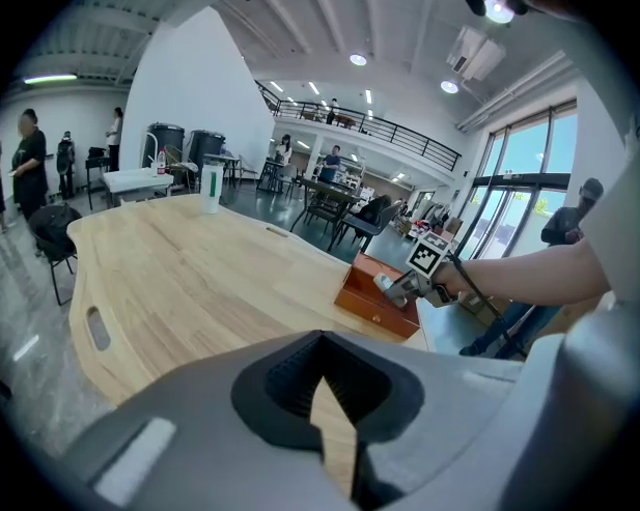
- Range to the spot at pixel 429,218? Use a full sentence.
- The distance between the lens and the spot at pixel 429,218 is 4372 mm.
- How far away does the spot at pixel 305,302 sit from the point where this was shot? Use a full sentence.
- The z-distance from the camera to the spot at pixel 305,302 is 388 mm.
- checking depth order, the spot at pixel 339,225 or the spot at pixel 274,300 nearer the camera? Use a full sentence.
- Between the spot at pixel 339,225 and the spot at pixel 274,300, the one more in the foreground is the spot at pixel 274,300.
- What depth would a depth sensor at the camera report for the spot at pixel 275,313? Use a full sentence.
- Relative to the camera, the spot at pixel 275,313 sits at a depth of 328 mm.
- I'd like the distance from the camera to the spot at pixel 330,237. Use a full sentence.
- The estimated depth of the spot at pixel 330,237 from the camera is 2217 mm.
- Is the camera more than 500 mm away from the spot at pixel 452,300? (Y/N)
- N
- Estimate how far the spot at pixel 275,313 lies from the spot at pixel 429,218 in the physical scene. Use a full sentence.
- A string stretched from the spot at pixel 429,218 to the spot at pixel 275,313 would measure 5605 mm.
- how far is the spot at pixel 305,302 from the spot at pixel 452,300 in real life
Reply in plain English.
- Straight-line distance, the spot at pixel 452,300 to the spot at pixel 305,302: 352 mm.
